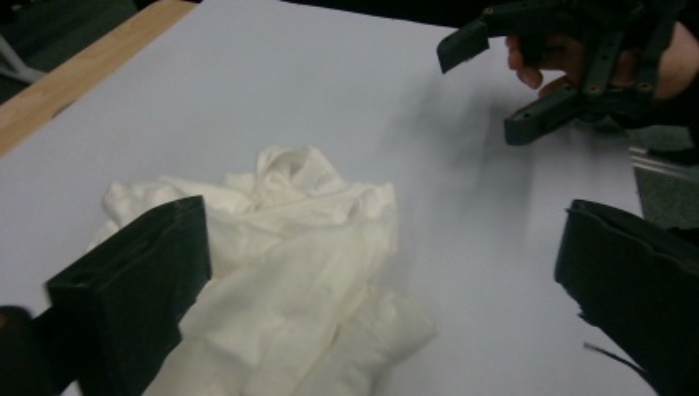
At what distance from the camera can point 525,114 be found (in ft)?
0.656

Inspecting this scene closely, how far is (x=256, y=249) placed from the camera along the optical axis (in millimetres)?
208

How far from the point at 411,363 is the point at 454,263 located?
7.2cm

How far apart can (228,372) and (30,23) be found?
234.7cm

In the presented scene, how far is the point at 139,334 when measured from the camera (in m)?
0.064

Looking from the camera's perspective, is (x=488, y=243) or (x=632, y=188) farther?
(x=632, y=188)

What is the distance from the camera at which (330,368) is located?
15.9 cm

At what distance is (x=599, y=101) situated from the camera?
7.63 inches

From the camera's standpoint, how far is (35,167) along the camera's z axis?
28.8cm

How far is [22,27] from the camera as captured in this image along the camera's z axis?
5.590 feet

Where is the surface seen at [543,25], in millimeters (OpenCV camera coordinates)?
(132, -118, 243)

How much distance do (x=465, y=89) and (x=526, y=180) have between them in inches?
4.72

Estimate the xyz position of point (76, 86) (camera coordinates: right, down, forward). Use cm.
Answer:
(-29.8, -12.2, 38.7)

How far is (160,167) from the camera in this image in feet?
0.942

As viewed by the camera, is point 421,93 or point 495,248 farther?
point 421,93

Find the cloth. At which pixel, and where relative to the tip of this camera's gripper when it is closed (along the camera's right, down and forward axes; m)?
(281, 273), offset (-0.044, 0.030, 0.068)

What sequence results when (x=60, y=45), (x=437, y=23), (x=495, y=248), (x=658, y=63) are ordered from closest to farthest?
(x=658, y=63) < (x=495, y=248) < (x=437, y=23) < (x=60, y=45)

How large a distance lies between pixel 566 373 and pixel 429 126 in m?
0.209
